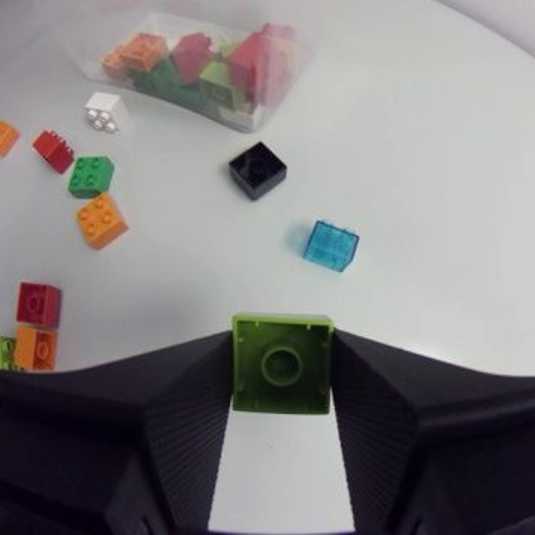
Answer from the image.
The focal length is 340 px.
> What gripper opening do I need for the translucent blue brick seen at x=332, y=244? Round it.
roughly 3 centimetres
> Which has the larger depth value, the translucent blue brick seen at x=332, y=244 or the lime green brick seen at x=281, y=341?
Farther: the translucent blue brick
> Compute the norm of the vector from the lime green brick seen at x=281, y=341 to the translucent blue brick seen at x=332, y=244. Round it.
Just about 13 centimetres.
